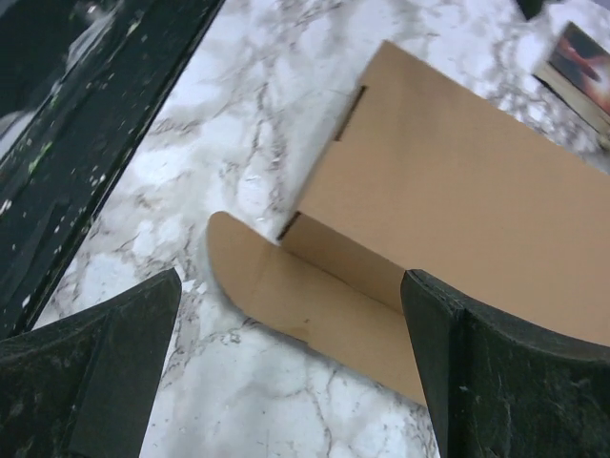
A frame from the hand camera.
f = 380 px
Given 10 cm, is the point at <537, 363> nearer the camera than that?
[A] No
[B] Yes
[B]

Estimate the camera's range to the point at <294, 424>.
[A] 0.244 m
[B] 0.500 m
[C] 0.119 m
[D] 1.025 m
[A]

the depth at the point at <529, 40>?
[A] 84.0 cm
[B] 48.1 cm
[B]

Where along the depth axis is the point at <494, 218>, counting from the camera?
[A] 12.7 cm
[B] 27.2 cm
[B]

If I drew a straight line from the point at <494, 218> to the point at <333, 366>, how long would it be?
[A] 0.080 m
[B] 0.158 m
[B]

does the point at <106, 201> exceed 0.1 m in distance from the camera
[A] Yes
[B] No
[A]

